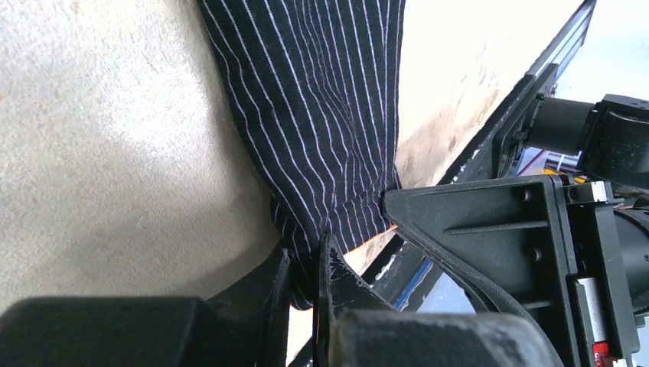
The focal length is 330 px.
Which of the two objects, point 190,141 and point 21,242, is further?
point 190,141

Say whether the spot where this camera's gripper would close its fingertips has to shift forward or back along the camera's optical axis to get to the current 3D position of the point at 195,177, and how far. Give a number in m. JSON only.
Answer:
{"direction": "back", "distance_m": 0.041}

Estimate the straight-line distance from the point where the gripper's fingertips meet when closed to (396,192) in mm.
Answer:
53

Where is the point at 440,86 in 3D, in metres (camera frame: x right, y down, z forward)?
(0.075, -0.068, 0.222)

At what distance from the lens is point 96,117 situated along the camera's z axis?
82 millimetres

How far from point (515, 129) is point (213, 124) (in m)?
0.371

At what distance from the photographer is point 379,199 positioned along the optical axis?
173 millimetres

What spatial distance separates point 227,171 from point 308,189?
0.033m

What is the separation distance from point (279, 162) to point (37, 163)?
68 millimetres

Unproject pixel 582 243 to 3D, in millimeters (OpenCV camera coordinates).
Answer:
(121, 27, 156)

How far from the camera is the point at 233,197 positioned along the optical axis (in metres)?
0.122

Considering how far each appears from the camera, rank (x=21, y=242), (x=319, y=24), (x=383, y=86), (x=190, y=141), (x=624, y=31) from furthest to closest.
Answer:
(x=624, y=31)
(x=383, y=86)
(x=319, y=24)
(x=190, y=141)
(x=21, y=242)

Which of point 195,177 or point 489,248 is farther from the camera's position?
point 489,248

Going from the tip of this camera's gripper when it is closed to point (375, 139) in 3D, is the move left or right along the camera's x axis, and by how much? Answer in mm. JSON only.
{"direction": "right", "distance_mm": 30}

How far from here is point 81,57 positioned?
76 millimetres

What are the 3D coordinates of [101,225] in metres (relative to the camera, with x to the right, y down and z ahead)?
(-0.064, 0.011, 0.091)

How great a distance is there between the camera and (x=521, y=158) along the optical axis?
0.449m

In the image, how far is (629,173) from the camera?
1.069ft

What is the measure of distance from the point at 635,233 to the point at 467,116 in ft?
0.480

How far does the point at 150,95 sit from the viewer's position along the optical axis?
0.089 m

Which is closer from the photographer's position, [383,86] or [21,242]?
[21,242]

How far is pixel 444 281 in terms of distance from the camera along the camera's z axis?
0.370 metres

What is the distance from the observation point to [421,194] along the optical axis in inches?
6.70

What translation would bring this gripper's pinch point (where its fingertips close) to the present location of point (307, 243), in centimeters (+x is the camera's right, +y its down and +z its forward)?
(-0.1, -0.1, -1.1)

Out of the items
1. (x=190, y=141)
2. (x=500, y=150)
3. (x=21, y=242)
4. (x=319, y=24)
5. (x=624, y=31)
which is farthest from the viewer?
(x=624, y=31)

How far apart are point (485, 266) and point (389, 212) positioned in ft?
0.178

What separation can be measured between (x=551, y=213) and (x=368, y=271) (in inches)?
4.76
